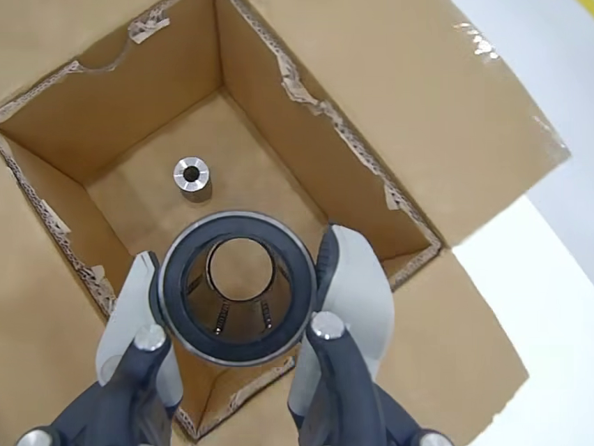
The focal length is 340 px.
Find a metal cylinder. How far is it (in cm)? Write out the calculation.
Position in the image: (192, 173)
Edge pixels: (174, 181), (210, 177)
Apparent span = sqrt((210 - 174)**2 + (181 - 177)**2) = 36 px
Physical span ~ 3.8 cm
Distance = focal length * physical span / apparent span = 340 * 3.8 / 36 = 35.9 cm
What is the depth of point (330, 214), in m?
0.39
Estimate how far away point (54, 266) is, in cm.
24.0
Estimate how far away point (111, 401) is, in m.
0.07
